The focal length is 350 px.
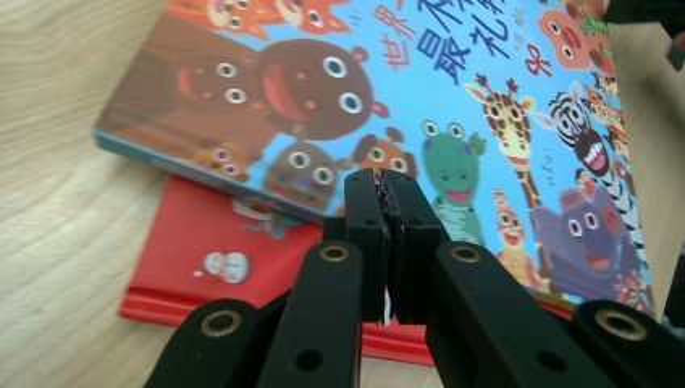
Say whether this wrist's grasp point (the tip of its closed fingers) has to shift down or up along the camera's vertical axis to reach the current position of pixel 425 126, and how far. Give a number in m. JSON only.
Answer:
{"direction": "up", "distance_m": 0.030}

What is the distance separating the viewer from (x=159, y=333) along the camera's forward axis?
10.9 cm

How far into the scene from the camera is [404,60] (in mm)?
157

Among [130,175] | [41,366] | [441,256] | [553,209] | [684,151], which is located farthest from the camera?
[684,151]

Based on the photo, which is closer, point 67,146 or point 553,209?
point 67,146

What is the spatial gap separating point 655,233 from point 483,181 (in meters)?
0.190

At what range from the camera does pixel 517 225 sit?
0.502 feet

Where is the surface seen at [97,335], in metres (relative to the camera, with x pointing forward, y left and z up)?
(0.103, 0.072, -0.042)

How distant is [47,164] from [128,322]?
56 millimetres

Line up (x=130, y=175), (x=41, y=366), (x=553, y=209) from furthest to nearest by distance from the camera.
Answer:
(x=553, y=209)
(x=130, y=175)
(x=41, y=366)

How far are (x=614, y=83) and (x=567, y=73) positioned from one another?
52 mm

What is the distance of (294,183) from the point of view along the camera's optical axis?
10.5cm

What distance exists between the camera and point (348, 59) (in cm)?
13.8

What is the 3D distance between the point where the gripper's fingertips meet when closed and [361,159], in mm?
17

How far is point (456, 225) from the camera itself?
134 millimetres

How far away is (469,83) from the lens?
172 mm

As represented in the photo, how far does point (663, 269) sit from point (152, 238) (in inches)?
12.27

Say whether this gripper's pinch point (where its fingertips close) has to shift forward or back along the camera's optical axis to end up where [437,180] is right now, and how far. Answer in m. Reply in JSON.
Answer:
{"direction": "forward", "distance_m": 0.026}

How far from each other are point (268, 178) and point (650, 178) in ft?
0.989

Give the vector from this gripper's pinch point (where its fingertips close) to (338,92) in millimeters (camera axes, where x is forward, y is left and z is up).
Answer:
(17, 11, 39)

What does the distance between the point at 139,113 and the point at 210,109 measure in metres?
0.018

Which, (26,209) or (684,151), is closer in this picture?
(26,209)

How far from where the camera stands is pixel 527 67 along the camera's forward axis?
0.198m

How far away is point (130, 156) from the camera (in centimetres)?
9.3

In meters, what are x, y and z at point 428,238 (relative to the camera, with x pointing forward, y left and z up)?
(0.077, -0.019, -0.010)

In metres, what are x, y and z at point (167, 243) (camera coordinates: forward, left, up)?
(0.107, 0.054, -0.015)
